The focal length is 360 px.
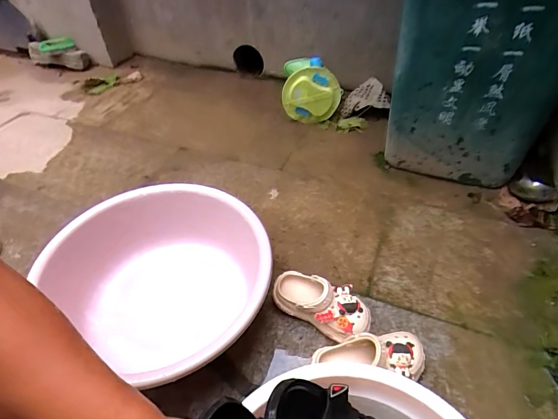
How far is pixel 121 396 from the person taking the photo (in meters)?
0.286

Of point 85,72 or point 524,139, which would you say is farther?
point 85,72

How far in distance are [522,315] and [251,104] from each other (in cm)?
94.0

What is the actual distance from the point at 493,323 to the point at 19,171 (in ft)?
3.707

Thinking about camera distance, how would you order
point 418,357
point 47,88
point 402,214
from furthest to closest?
1. point 47,88
2. point 402,214
3. point 418,357

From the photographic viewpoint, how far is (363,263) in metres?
0.734

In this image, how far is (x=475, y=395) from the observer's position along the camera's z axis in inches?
21.65

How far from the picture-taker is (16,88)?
1318mm

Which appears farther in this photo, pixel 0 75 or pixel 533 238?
pixel 0 75

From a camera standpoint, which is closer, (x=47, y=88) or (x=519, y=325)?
(x=519, y=325)

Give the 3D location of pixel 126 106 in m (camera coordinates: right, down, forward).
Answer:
(-0.506, -0.342, 1.199)

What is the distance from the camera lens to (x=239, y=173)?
3.044 feet

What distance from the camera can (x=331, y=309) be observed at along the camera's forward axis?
0.590 meters

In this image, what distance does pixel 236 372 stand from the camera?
0.583m

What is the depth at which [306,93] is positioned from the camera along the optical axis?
102.0 cm

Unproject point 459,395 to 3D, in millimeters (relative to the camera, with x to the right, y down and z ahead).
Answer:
(276, 284, 551)

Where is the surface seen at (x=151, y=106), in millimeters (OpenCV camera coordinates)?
(-407, -328, 1150)

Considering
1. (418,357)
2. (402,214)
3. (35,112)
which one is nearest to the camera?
(418,357)

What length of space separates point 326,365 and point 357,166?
2.020 feet

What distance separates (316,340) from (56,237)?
1.638 ft

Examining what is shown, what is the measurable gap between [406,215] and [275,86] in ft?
2.111

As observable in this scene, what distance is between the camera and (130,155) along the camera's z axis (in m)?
1.026

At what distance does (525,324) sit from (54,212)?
100.5 centimetres
